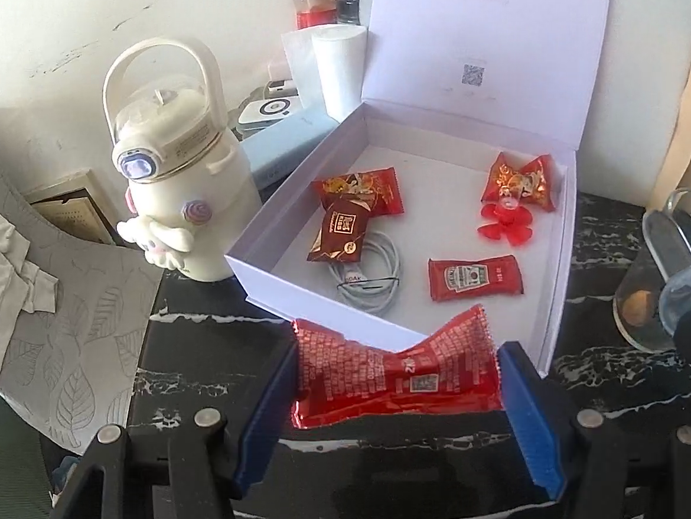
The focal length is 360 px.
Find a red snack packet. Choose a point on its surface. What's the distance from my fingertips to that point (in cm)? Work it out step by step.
Where the fingertips would meet: at (399, 340), depth ~ 13.1 cm
Red snack packet: at (489, 275), depth ~ 27.2 cm
Forward = object depth - fingertip depth = 27.2 - 13.1 = 14.1 cm
Right of the fingertips ~ 6.8 cm
Down from the fingertips ~ -1.2 cm
Straight-line distance = sqrt(forward**2 + right**2 + down**2) = sqrt(14.1**2 + 6.8**2 + (-1.2)**2) = 15.7 cm
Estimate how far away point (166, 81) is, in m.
0.197
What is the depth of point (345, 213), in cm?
28.7
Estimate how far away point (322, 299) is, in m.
0.210
